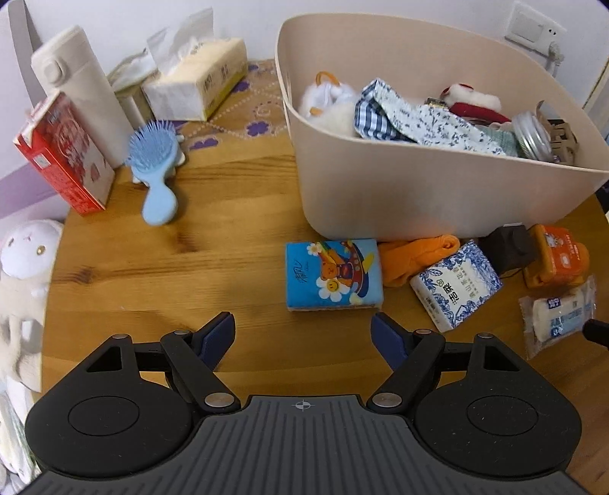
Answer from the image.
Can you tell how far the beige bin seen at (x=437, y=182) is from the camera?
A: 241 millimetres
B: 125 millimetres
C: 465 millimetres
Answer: B: 125 millimetres
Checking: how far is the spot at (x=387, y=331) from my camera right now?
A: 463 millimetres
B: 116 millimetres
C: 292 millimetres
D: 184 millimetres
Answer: B: 116 millimetres
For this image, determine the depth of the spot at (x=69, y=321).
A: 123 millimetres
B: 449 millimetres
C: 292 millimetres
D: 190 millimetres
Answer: D: 190 millimetres
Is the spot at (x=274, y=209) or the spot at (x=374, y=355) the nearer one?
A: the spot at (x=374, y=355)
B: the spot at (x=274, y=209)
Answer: A: the spot at (x=374, y=355)
